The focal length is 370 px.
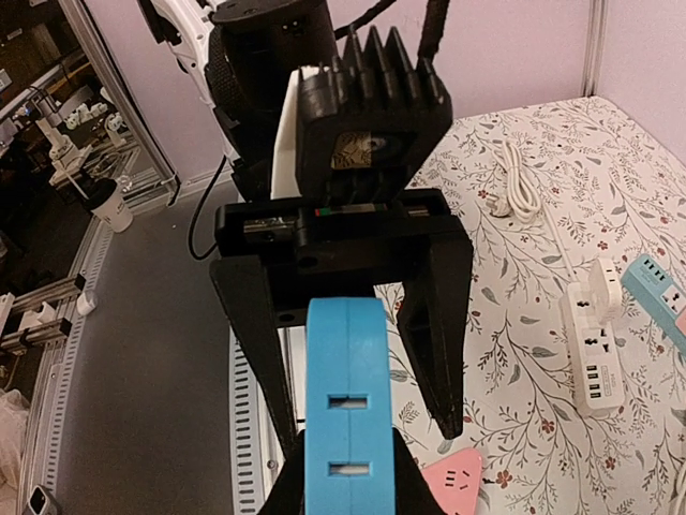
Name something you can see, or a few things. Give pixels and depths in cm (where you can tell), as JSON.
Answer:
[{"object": "plug", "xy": [345, 408], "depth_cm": 6.5}, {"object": "white power strip", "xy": [595, 333], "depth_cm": 34.0}, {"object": "white cable", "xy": [520, 184]}]

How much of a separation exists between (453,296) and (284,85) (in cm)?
12.4

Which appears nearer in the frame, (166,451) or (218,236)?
(218,236)

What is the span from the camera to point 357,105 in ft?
0.247

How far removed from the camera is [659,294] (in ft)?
1.115

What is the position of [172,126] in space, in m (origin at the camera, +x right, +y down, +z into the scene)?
(-0.356, -0.267, 0.667)

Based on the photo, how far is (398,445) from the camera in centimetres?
7.9

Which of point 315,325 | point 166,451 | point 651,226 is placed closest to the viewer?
point 315,325

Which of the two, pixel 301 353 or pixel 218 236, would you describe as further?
pixel 301 353

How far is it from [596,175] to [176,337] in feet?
2.433

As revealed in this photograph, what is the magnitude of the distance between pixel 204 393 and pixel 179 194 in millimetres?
479

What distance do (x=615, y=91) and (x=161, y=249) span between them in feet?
3.430

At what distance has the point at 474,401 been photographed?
1.185 feet

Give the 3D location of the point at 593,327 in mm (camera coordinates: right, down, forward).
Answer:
(283, 82, 345)

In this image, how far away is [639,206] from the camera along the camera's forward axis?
18.16 inches

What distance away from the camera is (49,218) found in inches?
103.31

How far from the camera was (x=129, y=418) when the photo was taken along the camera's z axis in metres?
0.428

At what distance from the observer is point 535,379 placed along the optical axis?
35.7 centimetres
